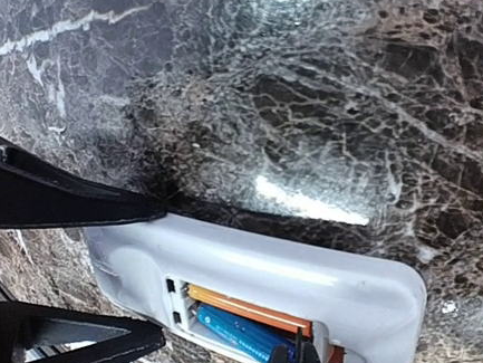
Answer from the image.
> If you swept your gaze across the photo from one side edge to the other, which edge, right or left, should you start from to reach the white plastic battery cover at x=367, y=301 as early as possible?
right
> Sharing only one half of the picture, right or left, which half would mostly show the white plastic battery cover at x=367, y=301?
right
